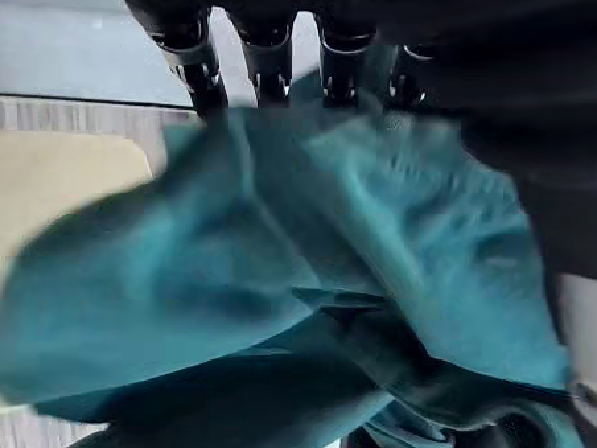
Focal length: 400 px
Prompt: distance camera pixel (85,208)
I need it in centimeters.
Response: 13.6cm.

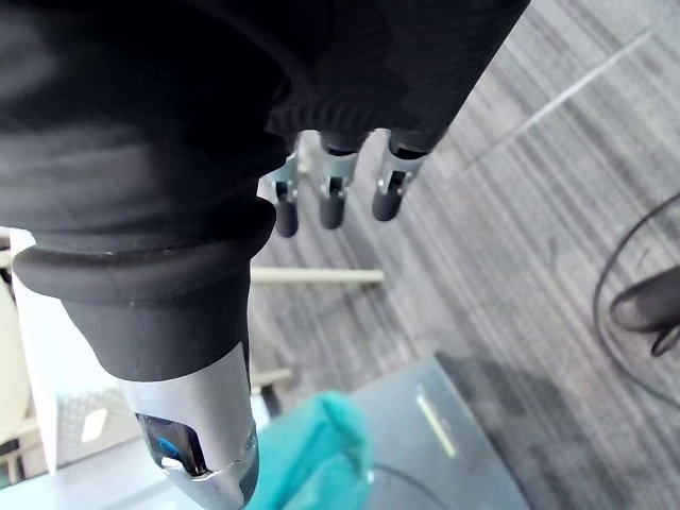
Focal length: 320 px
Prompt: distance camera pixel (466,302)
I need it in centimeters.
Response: 61.2cm.

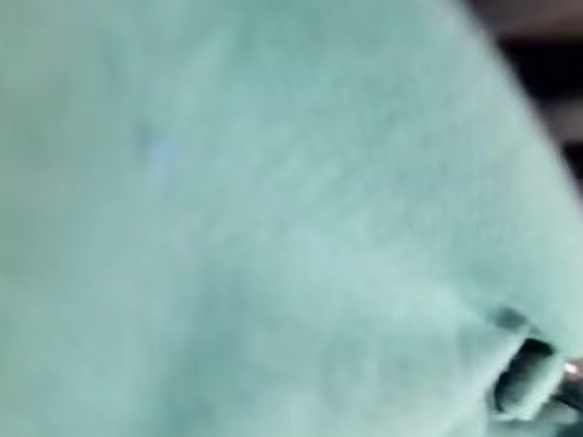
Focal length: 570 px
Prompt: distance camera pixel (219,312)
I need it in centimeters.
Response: 6.0cm.

